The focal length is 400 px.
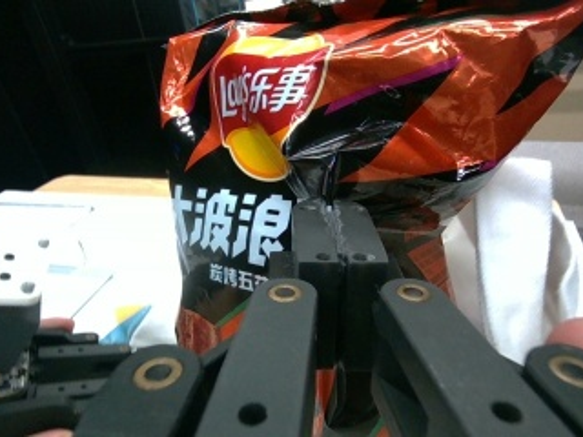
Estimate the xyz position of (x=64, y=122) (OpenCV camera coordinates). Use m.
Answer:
(-0.851, -0.360, 1.505)

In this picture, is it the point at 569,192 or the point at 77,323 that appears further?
the point at 569,192

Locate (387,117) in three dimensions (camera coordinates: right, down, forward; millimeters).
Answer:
(26, -28, 108)

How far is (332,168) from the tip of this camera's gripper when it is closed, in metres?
0.021

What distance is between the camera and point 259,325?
6.3cm

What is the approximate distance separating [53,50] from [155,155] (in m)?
0.480

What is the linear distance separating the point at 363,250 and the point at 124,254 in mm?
421

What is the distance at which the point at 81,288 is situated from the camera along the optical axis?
40.4 cm

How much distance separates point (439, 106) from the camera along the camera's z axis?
10.1 centimetres

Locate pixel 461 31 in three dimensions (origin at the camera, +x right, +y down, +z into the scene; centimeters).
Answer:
(4.1, -4.5, 9.4)

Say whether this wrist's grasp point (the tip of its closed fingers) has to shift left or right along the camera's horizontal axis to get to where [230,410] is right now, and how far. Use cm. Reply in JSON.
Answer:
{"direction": "left", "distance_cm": 2.0}

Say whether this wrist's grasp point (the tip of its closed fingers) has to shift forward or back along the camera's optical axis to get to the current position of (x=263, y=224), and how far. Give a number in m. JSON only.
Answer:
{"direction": "forward", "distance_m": 0.027}

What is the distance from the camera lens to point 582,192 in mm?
1738

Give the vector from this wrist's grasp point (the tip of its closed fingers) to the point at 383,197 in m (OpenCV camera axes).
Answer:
(0.015, -0.013, 0.005)

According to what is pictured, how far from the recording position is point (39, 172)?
1.430 metres

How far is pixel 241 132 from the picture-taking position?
143 millimetres

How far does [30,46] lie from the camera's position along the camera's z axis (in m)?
1.363

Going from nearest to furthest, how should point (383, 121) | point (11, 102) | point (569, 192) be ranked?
point (383, 121) → point (11, 102) → point (569, 192)

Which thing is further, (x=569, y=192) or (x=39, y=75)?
(x=569, y=192)

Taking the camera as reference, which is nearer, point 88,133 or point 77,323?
point 77,323

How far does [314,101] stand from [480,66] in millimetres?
44

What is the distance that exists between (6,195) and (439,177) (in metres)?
0.754

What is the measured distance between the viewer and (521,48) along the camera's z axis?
92 millimetres

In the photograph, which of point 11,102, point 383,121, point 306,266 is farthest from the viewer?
point 11,102

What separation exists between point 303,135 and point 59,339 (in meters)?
0.203

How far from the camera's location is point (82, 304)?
0.382 metres
